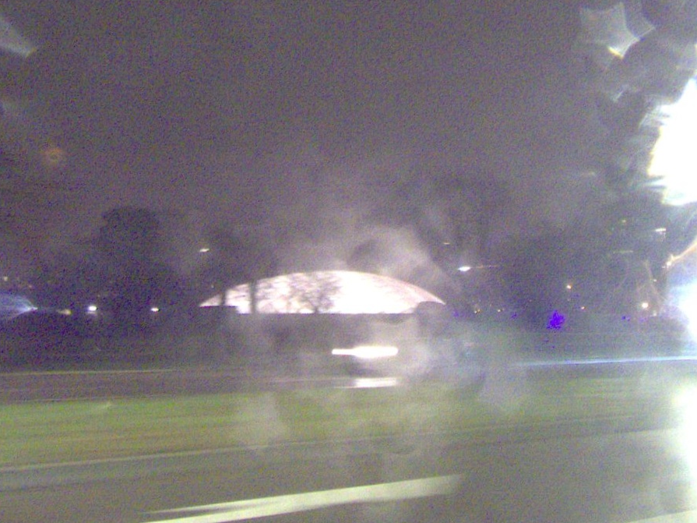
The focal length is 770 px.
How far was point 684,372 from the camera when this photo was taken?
15.8m

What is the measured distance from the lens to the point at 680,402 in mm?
10832

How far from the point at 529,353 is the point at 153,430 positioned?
22955 millimetres

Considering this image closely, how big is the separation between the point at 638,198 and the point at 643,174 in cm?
289

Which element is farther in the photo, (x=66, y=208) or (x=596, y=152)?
(x=596, y=152)

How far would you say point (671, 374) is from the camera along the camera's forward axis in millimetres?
15247

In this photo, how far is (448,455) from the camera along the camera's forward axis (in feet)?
26.1

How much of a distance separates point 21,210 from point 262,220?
23.8 feet

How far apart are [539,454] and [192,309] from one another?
212 feet

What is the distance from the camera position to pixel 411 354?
73.1ft

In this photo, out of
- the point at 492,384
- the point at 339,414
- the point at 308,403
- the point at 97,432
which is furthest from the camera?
the point at 492,384

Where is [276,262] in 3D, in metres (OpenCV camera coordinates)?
(-2.31, 0.03, 24.32)

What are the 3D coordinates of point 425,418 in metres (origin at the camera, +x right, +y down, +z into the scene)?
(0.89, 1.74, 8.75)

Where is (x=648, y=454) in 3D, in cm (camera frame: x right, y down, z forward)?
(312, 193, 796)

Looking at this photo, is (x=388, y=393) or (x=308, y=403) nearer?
(x=308, y=403)

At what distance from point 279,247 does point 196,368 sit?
15.8ft

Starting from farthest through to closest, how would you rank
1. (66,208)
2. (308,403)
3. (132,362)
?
(132,362) → (66,208) → (308,403)

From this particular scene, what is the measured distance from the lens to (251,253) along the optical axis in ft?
79.5

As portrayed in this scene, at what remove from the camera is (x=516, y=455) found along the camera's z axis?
7.77 m

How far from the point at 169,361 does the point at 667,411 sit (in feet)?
57.0

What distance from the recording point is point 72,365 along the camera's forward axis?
2046 centimetres

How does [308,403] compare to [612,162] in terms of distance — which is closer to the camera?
[308,403]

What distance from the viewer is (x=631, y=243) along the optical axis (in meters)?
36.6
